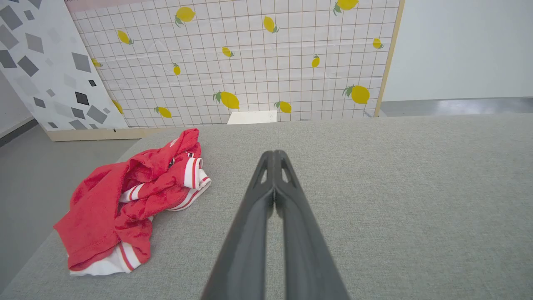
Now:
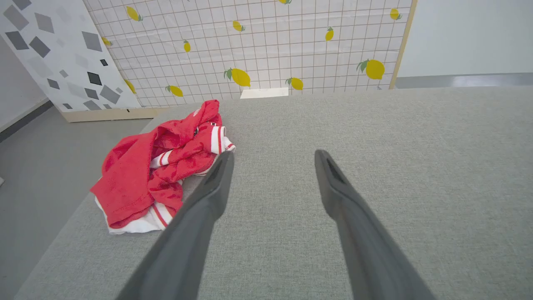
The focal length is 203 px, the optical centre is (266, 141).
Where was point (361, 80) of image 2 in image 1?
[347, 104]
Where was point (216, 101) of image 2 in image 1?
[196, 130]
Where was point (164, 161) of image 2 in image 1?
[134, 196]
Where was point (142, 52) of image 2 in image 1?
[132, 74]
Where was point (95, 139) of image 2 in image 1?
[79, 159]
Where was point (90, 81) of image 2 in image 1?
[78, 101]
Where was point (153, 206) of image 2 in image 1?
[119, 245]
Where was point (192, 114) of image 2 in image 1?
[169, 144]
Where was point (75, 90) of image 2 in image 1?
[62, 109]
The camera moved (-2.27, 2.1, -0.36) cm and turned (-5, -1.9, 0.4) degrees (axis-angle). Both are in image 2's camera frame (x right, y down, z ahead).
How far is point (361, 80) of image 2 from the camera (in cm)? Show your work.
Match in image 1: (347, 104)
Lens distortion: small
With the camera's turn undone = (347, 104) rotated by (5, 1.9, -0.4) degrees = (356, 84)
Disparity in x = 356 − 361 = -5 px, too small to triangulate
Depth ≈ 91.6 cm
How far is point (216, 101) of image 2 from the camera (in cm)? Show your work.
Match in image 1: (196, 130)
Lens distortion: small
With the camera's turn undone = (196, 130) rotated by (5, 1.9, -0.4) degrees = (203, 113)
Disparity in x = 203 − 216 = -13 px
Pixels from centre = 203 − 266 = -63 px
Depth = (focal length × move right − pixels from centre × move ahead) / disparity = (203 × (-2.27) − (-63) × (-0.36)) / (-13) = (-460.81 − 22.68) / (-13) = -483.49 / (-13) = 37.2 cm
